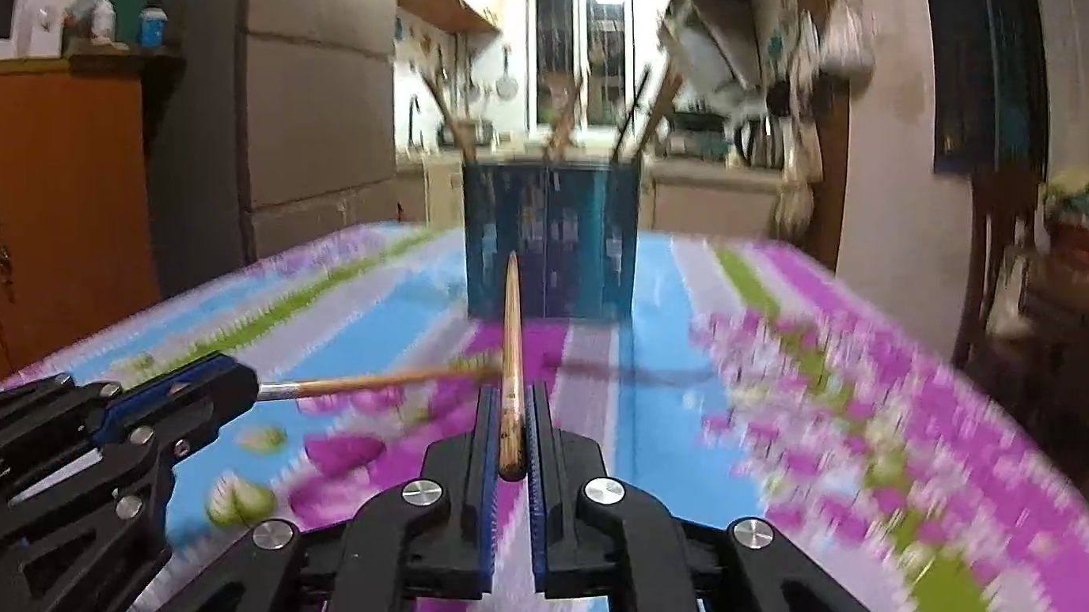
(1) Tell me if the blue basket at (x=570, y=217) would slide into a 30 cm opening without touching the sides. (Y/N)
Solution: Y
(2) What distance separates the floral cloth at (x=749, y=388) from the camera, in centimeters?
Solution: 29.0
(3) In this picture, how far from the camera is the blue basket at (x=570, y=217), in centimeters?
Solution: 38.9
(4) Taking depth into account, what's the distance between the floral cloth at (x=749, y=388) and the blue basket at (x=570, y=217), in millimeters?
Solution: 191
